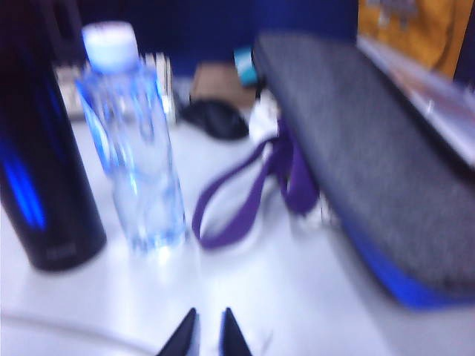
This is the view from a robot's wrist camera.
- From the camera's view, which side of the bottle at (121, 100) should I push, right or left, to slide it toward the black mouse?
- left
- Would it be false to say the black mouse is to the left of the bottle at (121, 100) from the camera's view?
- yes
- Towing the black mouse and the bottle at (121, 100) away from the lens together, is the black mouse the trailing one?
- no
- A robot must accept the correct claim about distance to the camera. Which does it accept: the black mouse is nearer or the bottle at (121, 100) is nearer?
- the bottle is nearer
